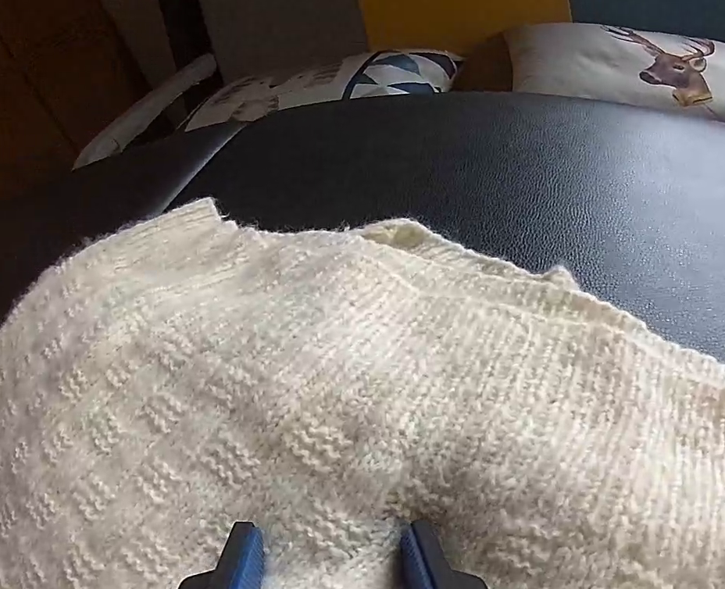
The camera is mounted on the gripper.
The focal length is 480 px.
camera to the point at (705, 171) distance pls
It's 24.4 centimetres away.
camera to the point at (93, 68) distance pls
It's 122.6 centimetres away.
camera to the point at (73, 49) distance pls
It's 114.2 centimetres away.
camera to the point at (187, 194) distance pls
It's 39.2 centimetres away.
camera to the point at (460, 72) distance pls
It's 80.2 centimetres away.
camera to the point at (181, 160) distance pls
It's 45.8 centimetres away.
